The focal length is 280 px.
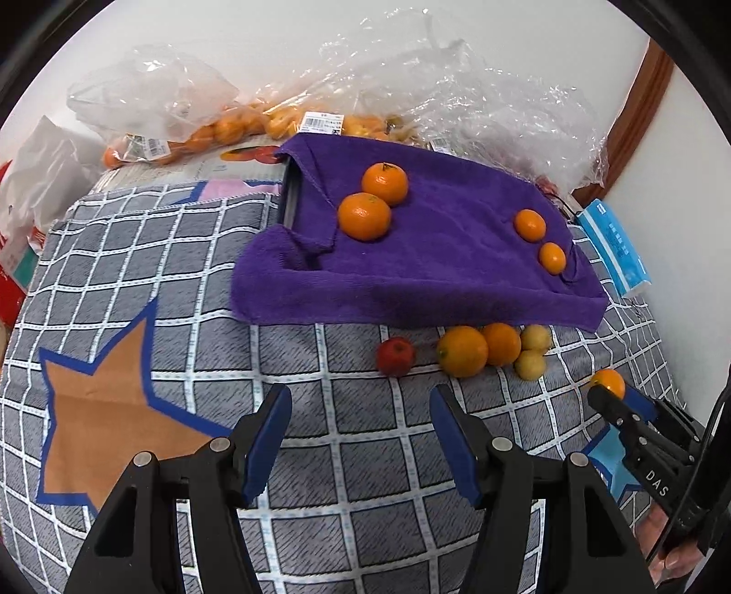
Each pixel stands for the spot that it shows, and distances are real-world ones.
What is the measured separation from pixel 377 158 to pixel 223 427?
0.286 metres

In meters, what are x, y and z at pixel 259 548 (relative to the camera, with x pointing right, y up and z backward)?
(-0.050, -0.115, -0.098)

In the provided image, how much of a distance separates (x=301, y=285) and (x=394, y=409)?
0.293ft

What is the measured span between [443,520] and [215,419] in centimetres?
13.8

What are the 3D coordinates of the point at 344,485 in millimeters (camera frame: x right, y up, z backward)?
(-8, -87, -127)

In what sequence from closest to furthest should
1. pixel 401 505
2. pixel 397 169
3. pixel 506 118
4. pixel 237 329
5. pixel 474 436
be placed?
pixel 474 436, pixel 401 505, pixel 237 329, pixel 397 169, pixel 506 118

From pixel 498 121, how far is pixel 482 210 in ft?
0.462

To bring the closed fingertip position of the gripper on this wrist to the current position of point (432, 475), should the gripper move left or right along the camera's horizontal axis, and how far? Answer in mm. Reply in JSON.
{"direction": "right", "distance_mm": 42}

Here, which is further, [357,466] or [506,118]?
[506,118]

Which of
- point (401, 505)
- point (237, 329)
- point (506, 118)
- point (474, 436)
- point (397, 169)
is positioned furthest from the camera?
point (506, 118)

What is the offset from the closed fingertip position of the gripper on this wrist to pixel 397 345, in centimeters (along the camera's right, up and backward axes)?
(2.2, 1.9, -3.3)

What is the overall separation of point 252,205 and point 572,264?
339mm

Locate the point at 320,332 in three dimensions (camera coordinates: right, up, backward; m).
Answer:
(-0.025, -0.010, -0.175)

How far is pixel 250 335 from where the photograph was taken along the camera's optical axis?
162 millimetres

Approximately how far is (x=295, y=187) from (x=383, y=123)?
189 millimetres

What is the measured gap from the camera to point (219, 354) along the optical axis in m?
0.148

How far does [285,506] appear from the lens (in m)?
0.114

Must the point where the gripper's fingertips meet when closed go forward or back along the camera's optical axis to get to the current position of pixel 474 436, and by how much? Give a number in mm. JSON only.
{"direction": "back", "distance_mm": 54}

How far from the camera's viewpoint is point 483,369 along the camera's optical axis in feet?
0.605

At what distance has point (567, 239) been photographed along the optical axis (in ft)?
0.865

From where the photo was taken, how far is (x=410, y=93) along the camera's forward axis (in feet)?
0.926

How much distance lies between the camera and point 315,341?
171mm

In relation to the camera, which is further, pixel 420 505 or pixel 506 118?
pixel 506 118

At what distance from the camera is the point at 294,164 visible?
0.223 meters

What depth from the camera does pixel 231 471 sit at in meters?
0.065

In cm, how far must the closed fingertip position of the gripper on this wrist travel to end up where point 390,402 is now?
3.8
